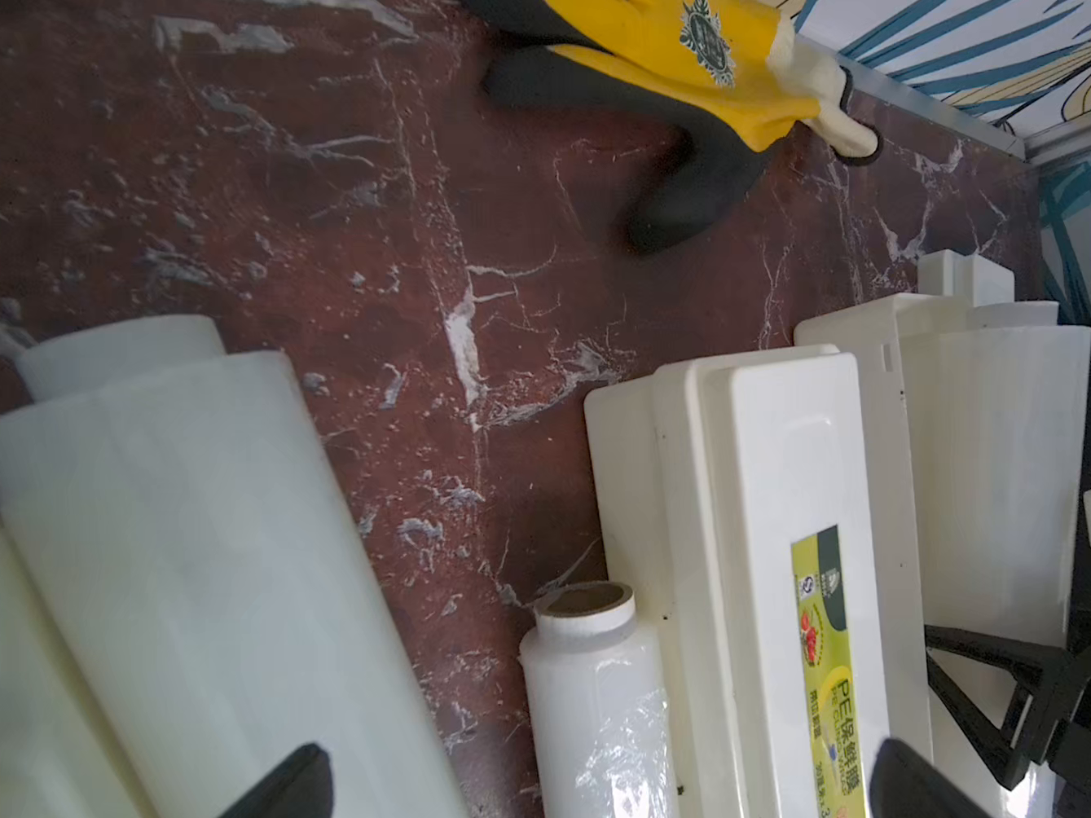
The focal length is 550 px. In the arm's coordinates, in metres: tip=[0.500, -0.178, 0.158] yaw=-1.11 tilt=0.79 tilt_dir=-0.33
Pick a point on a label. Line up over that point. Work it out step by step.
Label: pixel (815, 552)
Going straight down, the gripper lands at: (388, 617)
Offset right in the picture ≈ 0.127 m
Offset up in the picture ≈ 0.022 m
Picture right, in the arm's axes = (cos(yaw), sin(yaw)) = (cos(-1.11), sin(-1.11)) = (0.445, -0.896)
Picture up, in the arm's axes = (-sin(yaw), cos(yaw)) = (0.896, 0.445)
Move = offset right × picture right + offset up × picture up = 0.127 × (0.445, -0.896) + 0.022 × (0.896, 0.445) = (0.076, -0.104) m
Goal = tip + move = (0.500, -0.178) + (0.076, -0.104) = (0.576, -0.282) m
Distance to move = √(0.076² + (-0.104)²) = 0.129 m
Lined up to begin with (within 0.02 m)? 0.129 ≥ 0.02, so no
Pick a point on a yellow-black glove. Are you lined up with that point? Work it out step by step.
Yellow-black glove: pixel (668, 46)
Going straight down, the gripper lands at: (388, 617)
Offset right in the picture ≈ 0.112 m
Offset up in the picture ≈ 0.236 m
Picture right, in the arm's axes = (cos(yaw), sin(yaw)) = (cos(-1.11), sin(-1.11)) = (0.445, -0.896)
Picture up, in the arm's axes = (-sin(yaw), cos(yaw)) = (0.896, 0.445)
Move = offset right × picture right + offset up × picture up = 0.112 × (0.445, -0.896) + 0.236 × (0.896, 0.445) = (0.261, 0.005) m
Goal = tip + move = (0.500, -0.178) + (0.261, 0.005) = (0.761, -0.173) m
Distance to move = √(0.261² + 0.005²) = 0.261 m
Lined up (within 0.02 m)? 0.261 ≥ 0.02, so no
